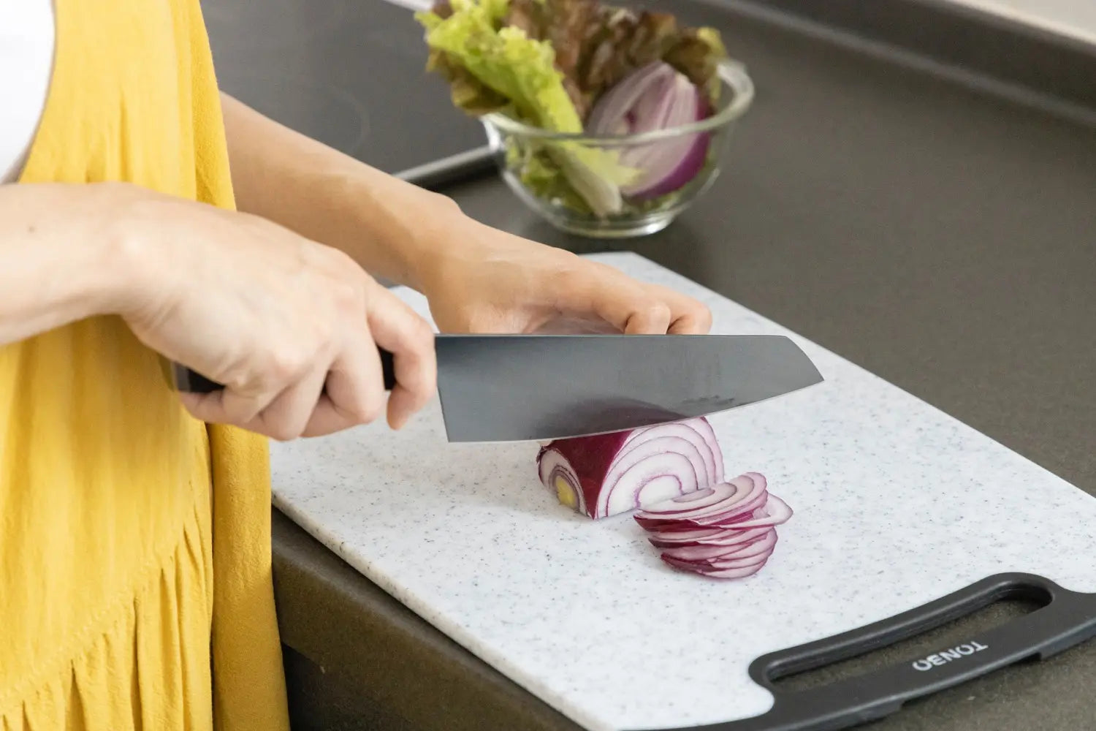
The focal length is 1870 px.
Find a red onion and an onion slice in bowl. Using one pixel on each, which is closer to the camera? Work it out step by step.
Red onion: pixel (631, 466), depth ≈ 83.4 cm
Onion slice in bowl: pixel (652, 114), depth ≈ 105.8 cm
Compare the depths: 83.4 < 105.8
Closer to the camera: red onion
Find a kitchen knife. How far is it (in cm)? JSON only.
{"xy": [593, 382], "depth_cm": 82.1}
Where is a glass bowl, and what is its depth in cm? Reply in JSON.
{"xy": [627, 208], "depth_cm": 108.3}
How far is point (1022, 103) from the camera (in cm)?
119.6
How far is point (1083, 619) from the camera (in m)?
0.77
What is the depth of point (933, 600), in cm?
78.5
